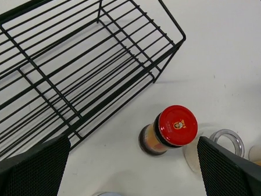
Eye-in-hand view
Q1. Tell me if the red-lidded jar at x=168, y=129 is nearer to the camera than 500 mm.
A1. yes

Q2. The red-lidded jar at x=168, y=129 to the spot at x=212, y=82, how far in mm?
A2. That's roughly 281 mm.

Q3. Let me know the depth of the spot at x=50, y=93. (Unit: mm)
A3. Depth: 458 mm.

Q4. What's the range from the camera to the spot at x=212, y=82 in mm?
A4. I'd estimate 565 mm.

